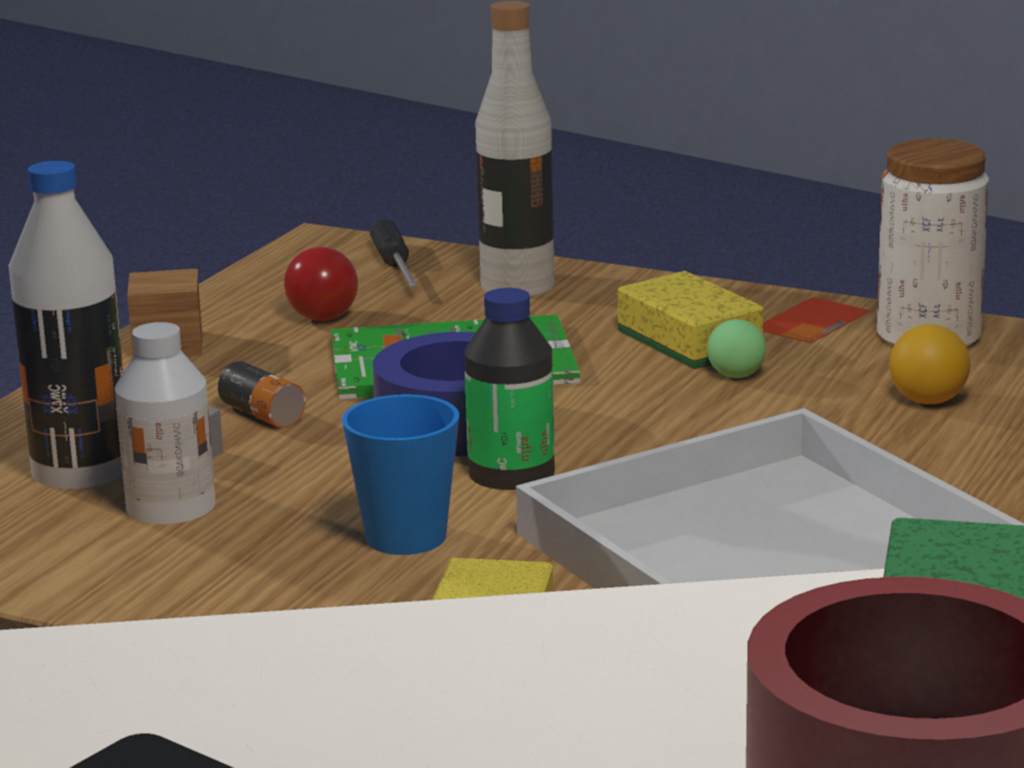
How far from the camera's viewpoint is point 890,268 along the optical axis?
180.8 centimetres

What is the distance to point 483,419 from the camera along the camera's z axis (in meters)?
1.599

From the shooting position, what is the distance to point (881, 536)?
5.004 feet

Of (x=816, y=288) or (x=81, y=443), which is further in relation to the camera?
(x=816, y=288)

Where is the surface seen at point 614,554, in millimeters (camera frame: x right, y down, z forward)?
(61, 101, 1445)

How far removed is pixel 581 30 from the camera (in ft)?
17.393

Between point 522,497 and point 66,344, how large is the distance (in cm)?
32.0

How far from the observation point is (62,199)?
1.580 m

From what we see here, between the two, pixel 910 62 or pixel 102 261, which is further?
pixel 910 62

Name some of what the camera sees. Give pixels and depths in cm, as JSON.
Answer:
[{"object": "ball", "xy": [736, 348], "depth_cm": 175.9}, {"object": "cube", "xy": [168, 304], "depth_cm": 183.6}]

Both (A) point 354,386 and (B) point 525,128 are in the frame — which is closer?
(A) point 354,386

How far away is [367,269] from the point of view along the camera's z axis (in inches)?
79.87

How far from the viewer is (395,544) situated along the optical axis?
1522 mm

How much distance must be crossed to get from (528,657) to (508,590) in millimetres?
614

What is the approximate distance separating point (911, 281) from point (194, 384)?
0.557 meters

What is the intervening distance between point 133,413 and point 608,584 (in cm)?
32.9

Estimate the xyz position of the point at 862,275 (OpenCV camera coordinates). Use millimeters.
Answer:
(646, -200, 4486)

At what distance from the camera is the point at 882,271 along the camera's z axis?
1821 millimetres
